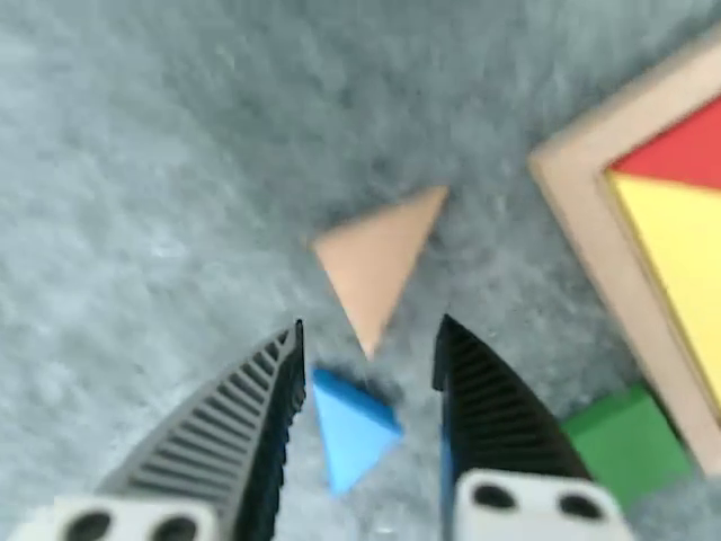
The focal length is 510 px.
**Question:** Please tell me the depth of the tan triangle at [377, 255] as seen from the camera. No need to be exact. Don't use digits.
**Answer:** one hundred nineteen millimetres

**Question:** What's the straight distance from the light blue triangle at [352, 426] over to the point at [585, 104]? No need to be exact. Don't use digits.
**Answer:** one hundred millimetres

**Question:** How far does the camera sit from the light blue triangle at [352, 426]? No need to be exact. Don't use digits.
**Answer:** one hundred forty-three millimetres

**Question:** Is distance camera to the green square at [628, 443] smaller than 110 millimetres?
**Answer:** no

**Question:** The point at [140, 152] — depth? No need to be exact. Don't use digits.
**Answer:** one hundred twenty millimetres

